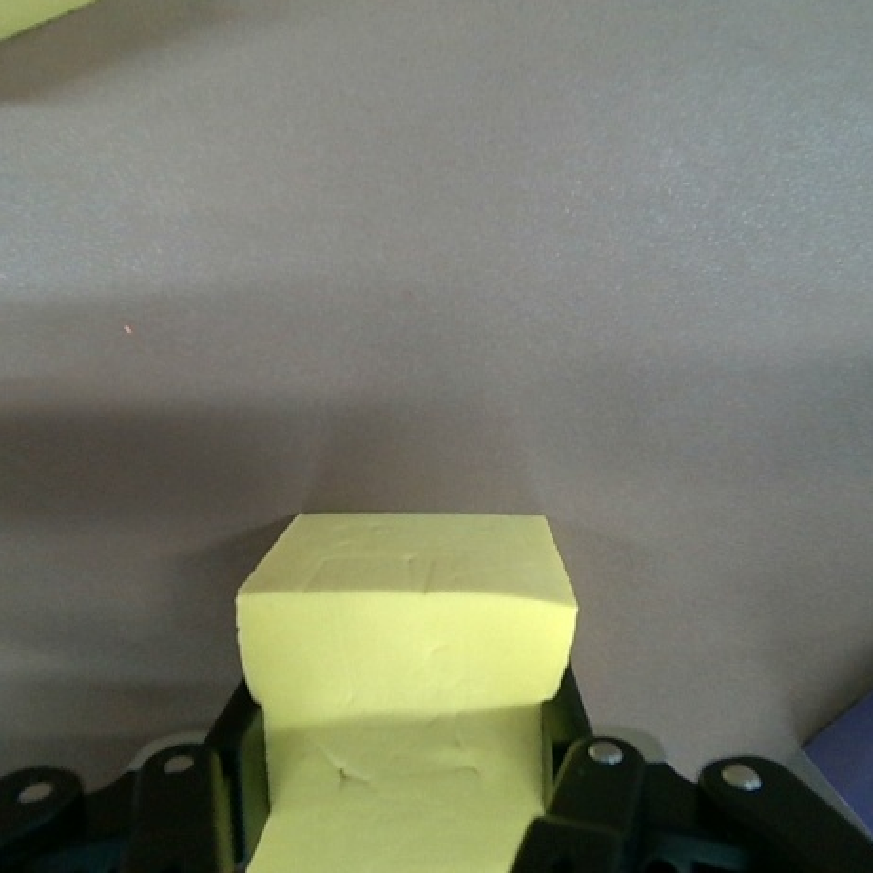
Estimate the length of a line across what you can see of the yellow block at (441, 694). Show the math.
Physical size ≈ 5.3 cm
Edges: (255, 694), (550, 694)
Size in pixels = 550 - 255 = 295 px
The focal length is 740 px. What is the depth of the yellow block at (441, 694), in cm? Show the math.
Distance = focal length × physical size / size in pixels = 740 × 5.3 / 295 = 13.3 cm
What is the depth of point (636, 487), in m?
0.19
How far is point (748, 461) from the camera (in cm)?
18.6
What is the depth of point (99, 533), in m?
0.19
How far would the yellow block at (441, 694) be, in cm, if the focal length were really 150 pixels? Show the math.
Distance = focal length × physical size / size in pixels = 150 × 5.3 / 295 = 2.7 cm
